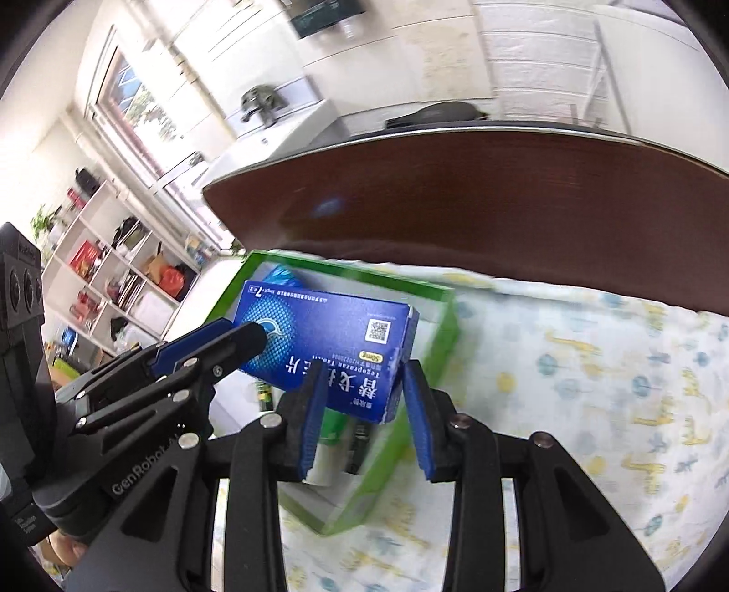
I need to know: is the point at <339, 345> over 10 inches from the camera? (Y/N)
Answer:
N.
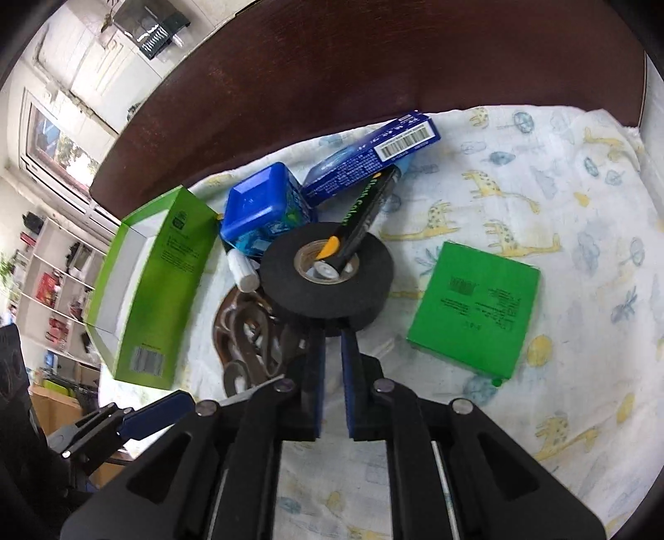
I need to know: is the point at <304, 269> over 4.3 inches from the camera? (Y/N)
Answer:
Y.
